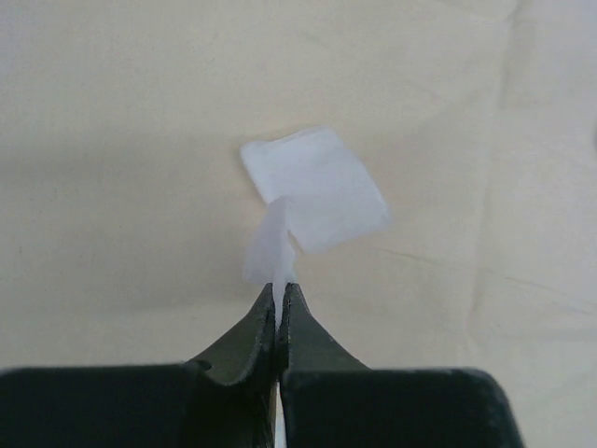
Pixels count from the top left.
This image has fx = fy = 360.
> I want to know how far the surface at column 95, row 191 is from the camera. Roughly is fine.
17 cm.
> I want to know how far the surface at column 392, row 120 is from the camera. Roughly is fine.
19 cm.
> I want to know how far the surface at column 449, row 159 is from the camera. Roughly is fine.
20 cm.
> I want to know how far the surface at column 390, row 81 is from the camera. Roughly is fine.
18 cm.
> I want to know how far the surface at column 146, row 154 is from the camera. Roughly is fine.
17 cm.
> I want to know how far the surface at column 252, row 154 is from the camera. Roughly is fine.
17 cm.
